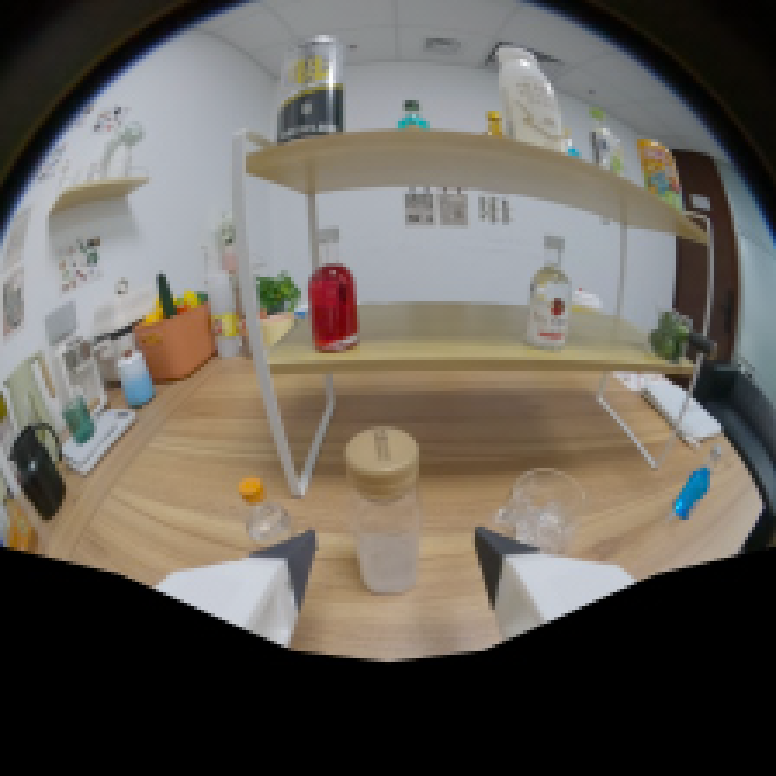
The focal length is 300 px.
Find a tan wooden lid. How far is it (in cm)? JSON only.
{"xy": [382, 462], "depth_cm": 14.5}
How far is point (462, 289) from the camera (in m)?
1.941
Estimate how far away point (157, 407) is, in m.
0.485
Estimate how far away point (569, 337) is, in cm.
26.9
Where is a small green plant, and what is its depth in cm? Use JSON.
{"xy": [275, 296], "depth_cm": 129.2}
